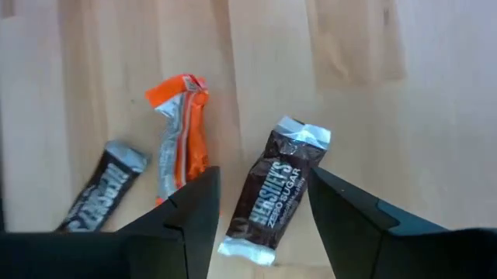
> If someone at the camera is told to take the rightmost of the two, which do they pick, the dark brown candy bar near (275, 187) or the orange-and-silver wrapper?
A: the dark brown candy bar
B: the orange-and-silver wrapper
A
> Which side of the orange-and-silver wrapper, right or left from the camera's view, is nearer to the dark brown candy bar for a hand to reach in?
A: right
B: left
A
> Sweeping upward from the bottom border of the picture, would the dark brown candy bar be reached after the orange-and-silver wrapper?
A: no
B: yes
A
